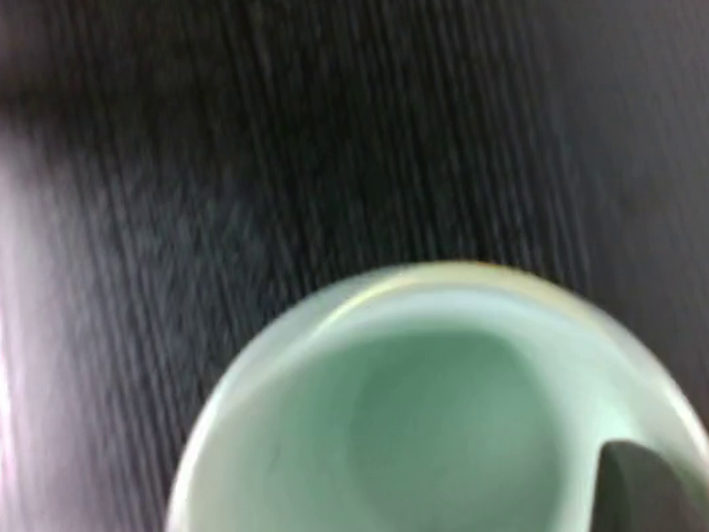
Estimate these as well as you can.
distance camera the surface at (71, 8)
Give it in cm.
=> 32.1cm.
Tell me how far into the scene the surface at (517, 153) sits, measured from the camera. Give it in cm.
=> 30.3cm.
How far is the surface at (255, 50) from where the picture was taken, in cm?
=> 31.4cm.
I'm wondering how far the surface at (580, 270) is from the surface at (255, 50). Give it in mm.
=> 148mm.
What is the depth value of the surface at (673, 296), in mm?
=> 293mm.
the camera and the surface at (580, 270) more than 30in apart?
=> No.
